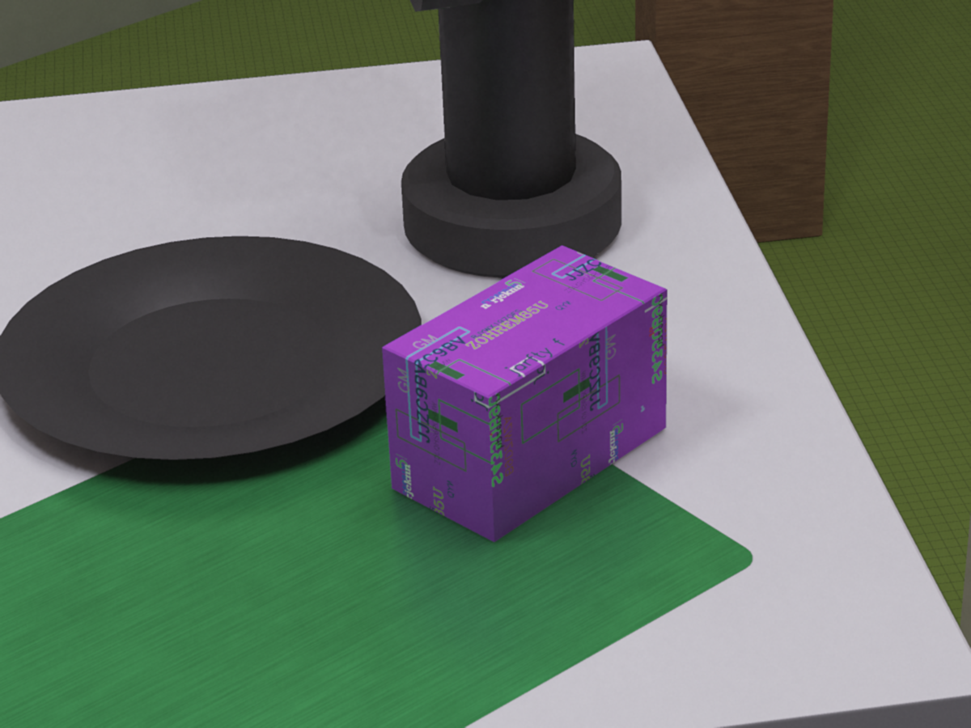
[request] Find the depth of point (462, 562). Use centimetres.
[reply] around 100.6 cm
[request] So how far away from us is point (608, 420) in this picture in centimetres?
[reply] around 105.1 cm
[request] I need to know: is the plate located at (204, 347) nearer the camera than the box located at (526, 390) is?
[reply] no
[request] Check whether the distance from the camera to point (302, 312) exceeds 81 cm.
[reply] yes
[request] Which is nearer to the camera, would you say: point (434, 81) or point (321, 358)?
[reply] point (321, 358)
